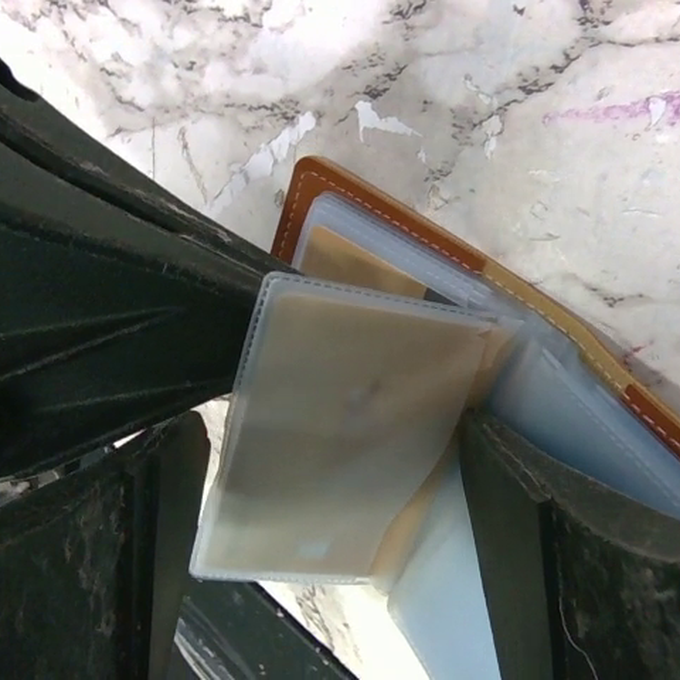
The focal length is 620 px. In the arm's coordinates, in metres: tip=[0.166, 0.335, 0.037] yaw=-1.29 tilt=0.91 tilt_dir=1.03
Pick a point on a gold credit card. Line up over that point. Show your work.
Gold credit card: at (373, 369)
Going straight down, the gripper lands at: (332, 421)
Offset right in the picture ≈ 0.019 m
Offset up in the picture ≈ 0.019 m
Picture right, in the arm's axes = (cos(yaw), sin(yaw)) = (cos(-1.29), sin(-1.29)) = (0.277, -0.961)
Picture up, in the arm's axes = (-sin(yaw), cos(yaw)) = (0.961, 0.277)
Move = offset right × picture right + offset up × picture up = 0.019 × (0.277, -0.961) + 0.019 × (0.961, 0.277) = (0.024, -0.013) m
Goal = tip + move = (0.166, 0.335) + (0.024, -0.013) = (0.190, 0.322) m
Length of the move = √(0.024² + (-0.013)²) = 0.027 m
Lined up already (within 0.02 m)? 0.027 ≥ 0.02, so no
